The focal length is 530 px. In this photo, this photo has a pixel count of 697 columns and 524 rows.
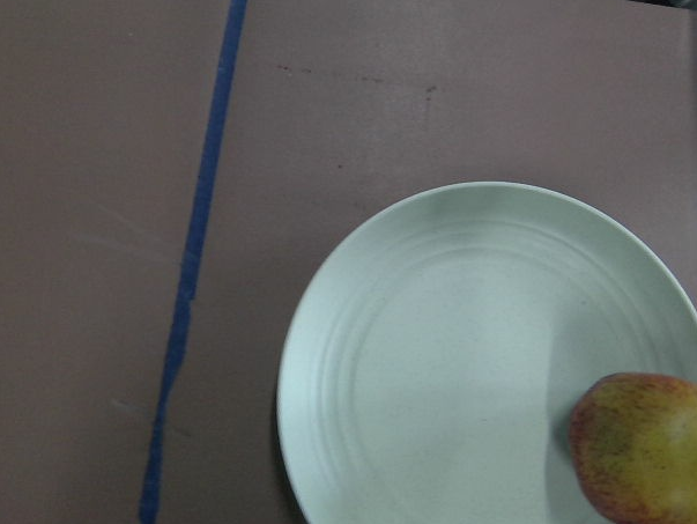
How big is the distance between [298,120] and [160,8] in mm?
114

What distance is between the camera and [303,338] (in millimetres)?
278

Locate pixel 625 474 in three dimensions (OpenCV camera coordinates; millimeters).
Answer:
(119, 91, 230)

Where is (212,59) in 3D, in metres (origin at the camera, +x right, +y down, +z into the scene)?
(-0.084, -0.124, 0.327)

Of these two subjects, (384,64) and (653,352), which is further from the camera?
(384,64)

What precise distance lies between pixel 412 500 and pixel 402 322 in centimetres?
9.3

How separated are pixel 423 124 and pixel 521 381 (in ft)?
0.529

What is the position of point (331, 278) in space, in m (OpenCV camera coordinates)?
(-0.009, 0.008, 0.281)

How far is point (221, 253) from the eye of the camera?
308 millimetres

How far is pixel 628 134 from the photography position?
1.089 feet

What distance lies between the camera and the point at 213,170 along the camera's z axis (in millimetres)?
316

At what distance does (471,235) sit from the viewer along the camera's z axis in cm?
30.4

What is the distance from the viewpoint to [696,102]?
33.8cm

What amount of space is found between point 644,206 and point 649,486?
172 millimetres

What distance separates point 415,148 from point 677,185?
16.4 cm

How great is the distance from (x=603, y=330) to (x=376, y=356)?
129 mm

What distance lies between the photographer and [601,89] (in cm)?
33.6

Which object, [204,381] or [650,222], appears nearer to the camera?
[204,381]

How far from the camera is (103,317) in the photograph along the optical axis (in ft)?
0.980

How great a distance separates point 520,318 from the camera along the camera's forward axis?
302 mm
